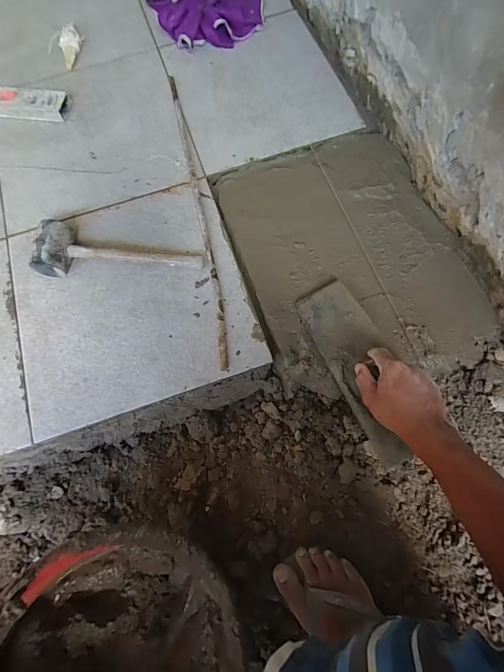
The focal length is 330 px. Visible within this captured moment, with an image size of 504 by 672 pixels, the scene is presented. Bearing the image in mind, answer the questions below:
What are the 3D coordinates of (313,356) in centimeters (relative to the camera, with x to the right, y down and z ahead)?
(10.1, 3.4, 53.4)

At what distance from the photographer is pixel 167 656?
0.390 m

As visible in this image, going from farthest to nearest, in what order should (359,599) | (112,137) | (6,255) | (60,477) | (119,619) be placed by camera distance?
(112,137) → (6,255) → (60,477) → (359,599) → (119,619)

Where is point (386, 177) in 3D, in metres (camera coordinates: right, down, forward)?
(0.266, -0.314, 0.649)

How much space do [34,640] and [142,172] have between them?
0.731 m

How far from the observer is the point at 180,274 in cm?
59.2

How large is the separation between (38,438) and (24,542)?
0.175 metres

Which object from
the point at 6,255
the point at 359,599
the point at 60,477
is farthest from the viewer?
the point at 6,255

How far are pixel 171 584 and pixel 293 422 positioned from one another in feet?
0.909

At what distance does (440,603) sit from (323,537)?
0.183m

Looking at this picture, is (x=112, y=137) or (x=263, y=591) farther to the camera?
(x=112, y=137)

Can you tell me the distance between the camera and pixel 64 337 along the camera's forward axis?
561 mm

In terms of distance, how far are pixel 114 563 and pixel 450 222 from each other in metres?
0.742

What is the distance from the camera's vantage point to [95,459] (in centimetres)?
55.0

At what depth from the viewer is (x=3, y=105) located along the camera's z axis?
721 millimetres

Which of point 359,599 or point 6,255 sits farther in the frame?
point 6,255

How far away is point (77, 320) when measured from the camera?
57.3 centimetres

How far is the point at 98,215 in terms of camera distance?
641 millimetres

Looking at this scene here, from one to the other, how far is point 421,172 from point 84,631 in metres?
0.856

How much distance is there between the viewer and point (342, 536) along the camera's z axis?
0.519 meters

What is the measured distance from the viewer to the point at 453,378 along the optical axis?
56.9 centimetres

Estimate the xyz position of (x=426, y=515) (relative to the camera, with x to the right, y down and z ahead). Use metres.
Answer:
(0.279, 0.286, 0.522)
